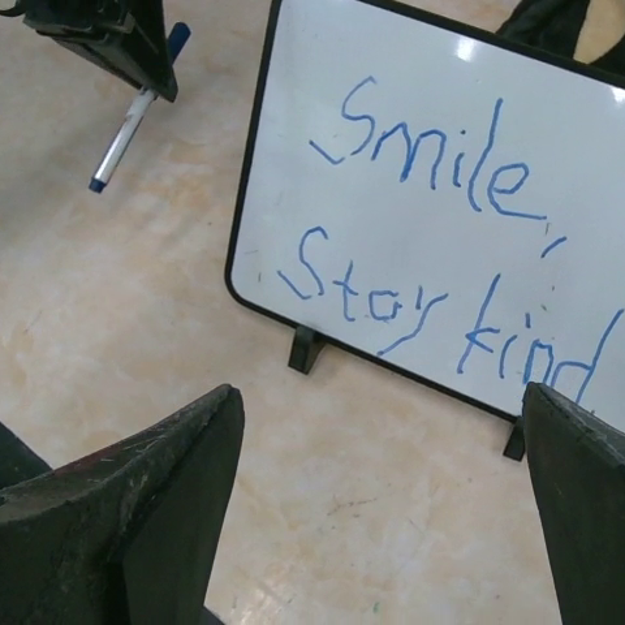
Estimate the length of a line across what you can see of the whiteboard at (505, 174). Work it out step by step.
True size ≈ 20.2 cm
Edge pixels: (430, 380), (548, 59)
Size in pixels = √((548 - 430)² + (380 - 59)²) = 342 px
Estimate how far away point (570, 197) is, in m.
0.307
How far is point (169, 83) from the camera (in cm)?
39.6
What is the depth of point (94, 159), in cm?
47.3
